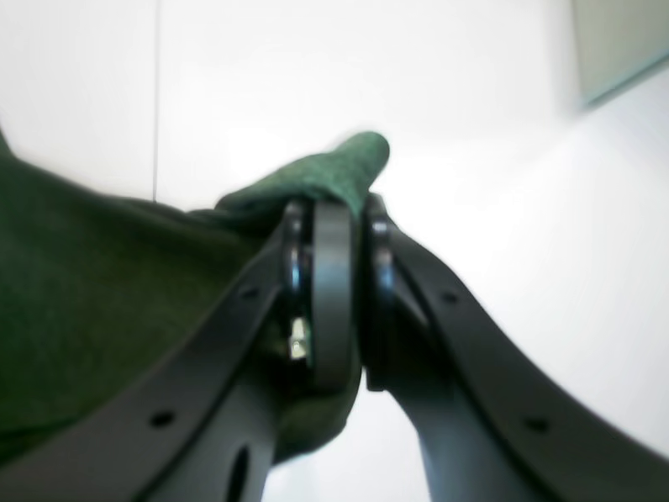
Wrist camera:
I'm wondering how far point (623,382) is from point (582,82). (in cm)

26.7 centimetres.

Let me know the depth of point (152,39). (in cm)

32.4 centimetres.

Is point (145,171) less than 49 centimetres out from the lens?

Yes.

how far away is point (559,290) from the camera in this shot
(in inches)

15.1 inches.

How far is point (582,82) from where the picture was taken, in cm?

41.1 centimetres.

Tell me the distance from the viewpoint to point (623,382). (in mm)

387 millimetres.

